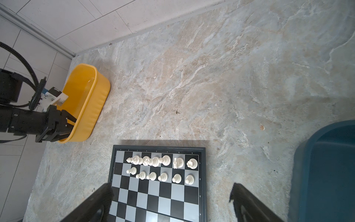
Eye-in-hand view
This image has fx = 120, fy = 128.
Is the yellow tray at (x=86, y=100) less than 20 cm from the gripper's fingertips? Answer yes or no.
No.
